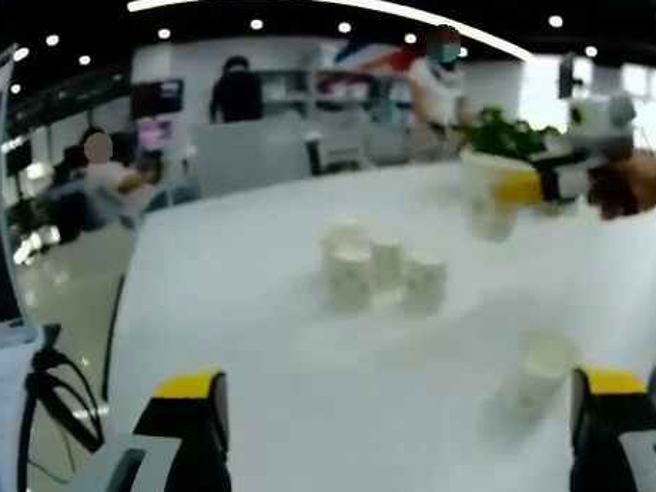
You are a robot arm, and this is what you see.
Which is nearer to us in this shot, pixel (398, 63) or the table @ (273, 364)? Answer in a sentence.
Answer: The table @ (273, 364) is nearer.
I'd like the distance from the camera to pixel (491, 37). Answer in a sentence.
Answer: It's roughly 3.89 meters from the lens.
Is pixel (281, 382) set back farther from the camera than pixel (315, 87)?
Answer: No
